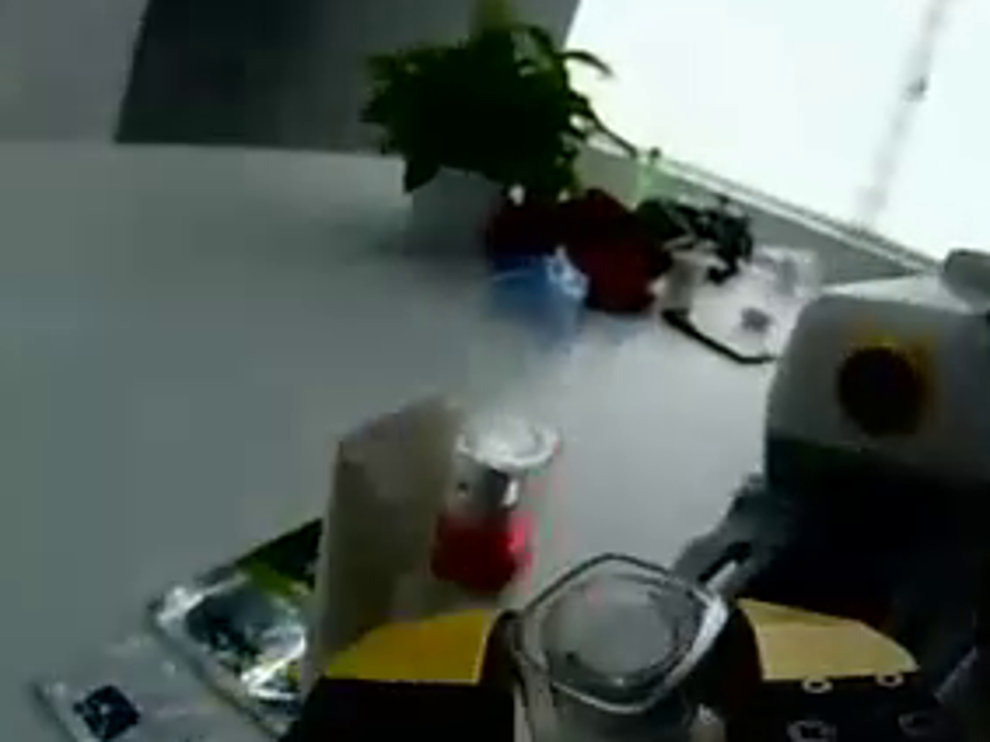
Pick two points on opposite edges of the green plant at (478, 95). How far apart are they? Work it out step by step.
True span: about 32.1 cm
Edge pixels: (373, 89), (590, 102)
Span in the image = sqrt((590 - 373)^2 + (102 - 89)^2) = 217 px
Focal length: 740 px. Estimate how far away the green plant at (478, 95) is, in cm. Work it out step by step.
Distance = focal length * true span / span in the image = 740 * 32.1 / 217 = 109.5 cm
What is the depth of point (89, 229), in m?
0.673
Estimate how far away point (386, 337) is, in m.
0.687
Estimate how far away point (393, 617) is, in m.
0.187
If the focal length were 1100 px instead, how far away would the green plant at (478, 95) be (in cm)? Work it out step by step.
Distance = focal length * true span / span in the image = 1100 * 32.1 / 217 = 162.7 cm
